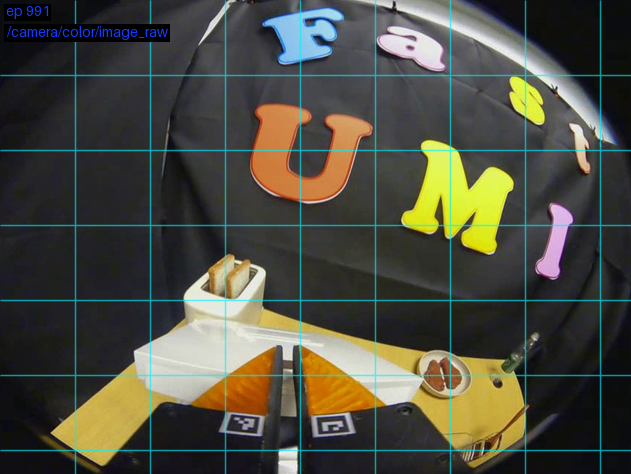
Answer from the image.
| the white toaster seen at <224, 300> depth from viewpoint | 39 centimeters |
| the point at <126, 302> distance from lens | 52 centimeters |
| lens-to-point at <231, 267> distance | 49 centimeters |
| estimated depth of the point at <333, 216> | 61 centimeters |
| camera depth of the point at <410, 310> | 65 centimeters |
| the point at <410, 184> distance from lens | 57 centimeters |
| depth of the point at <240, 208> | 62 centimeters |
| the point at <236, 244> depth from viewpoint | 64 centimeters |
